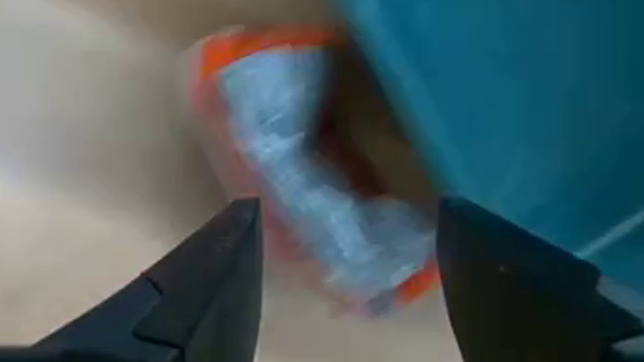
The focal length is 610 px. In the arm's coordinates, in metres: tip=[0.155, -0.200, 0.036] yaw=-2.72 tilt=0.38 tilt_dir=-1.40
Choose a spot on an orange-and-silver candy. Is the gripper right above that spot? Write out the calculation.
Orange-and-silver candy: pixel (299, 163)
Spot straight below the gripper: (338, 203)
Offset right in the picture ~ -0.008 m
Offset up in the picture ~ 0.009 m
Picture right, in the arm's axes = (cos(yaw), sin(yaw)) = (cos(-2.72), sin(-2.72)) = (-0.912, -0.409)
Picture up, in the arm's axes = (-sin(yaw), cos(yaw)) = (0.409, -0.912)
Move = offset right * picture right + offset up * picture up = -0.008 * (-0.912, -0.409) + 0.009 * (0.409, -0.912) = (0.011, -0.005) m
New position = tip + move = (0.155, -0.200) + (0.011, -0.005) = (0.166, -0.205) m
Length of the move = sqrt(0.011**2 + (-0.005)**2) = 0.012 m
Lined up (within 0.02 m)? 0.012 < 0.02, so yes
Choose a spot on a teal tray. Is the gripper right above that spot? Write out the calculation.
Teal tray: pixel (532, 6)
Spot straight below the gripper: (338, 203)
Offset right in the picture ~ 0.057 m
Offset up in the picture ~ 0.050 m
Picture right, in the arm's axes = (cos(yaw), sin(yaw)) = (cos(-2.72), sin(-2.72)) = (-0.912, -0.409)
Picture up, in the arm's axes = (-sin(yaw), cos(yaw)) = (0.409, -0.912)
Move = offset right * picture right + offset up * picture up = 0.057 * (-0.912, -0.409) + 0.050 * (0.409, -0.912) = (-0.032, -0.069) m
New position = tip + move = (0.155, -0.200) + (-0.032, -0.069) = (0.123, -0.269) m
Length of the move = sqrt((-0.032)**2 + (-0.069)**2) = 0.076 m
Lined up (within 0.02 m)? 0.076 >= 0.02, so no
